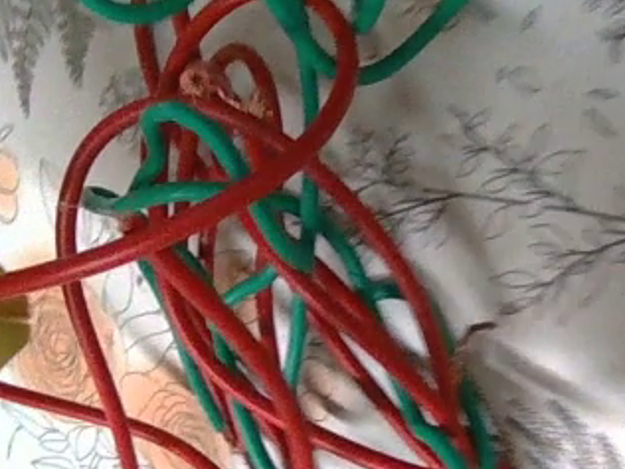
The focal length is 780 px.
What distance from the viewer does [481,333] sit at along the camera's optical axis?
131mm

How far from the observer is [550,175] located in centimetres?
12.0

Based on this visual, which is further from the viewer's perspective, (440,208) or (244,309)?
(244,309)

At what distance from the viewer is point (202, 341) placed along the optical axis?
0.491 ft

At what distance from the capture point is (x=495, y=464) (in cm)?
13.2

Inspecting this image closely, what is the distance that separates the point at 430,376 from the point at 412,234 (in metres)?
0.026

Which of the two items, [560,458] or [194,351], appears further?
[194,351]

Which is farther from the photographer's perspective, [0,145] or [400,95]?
[0,145]

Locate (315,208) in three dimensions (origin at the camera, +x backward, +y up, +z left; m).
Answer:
(-0.137, 0.004, -0.001)

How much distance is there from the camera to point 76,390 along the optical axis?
0.196 meters

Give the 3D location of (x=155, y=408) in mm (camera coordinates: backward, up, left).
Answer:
(-181, -39, 34)

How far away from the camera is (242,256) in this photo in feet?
0.523

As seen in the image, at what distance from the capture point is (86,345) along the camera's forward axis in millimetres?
173

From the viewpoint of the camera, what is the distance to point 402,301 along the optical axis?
5.49 inches

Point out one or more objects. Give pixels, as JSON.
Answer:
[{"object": "green cable", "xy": [279, 8]}]

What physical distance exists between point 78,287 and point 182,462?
4.5cm

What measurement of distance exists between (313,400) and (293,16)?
7.4 cm
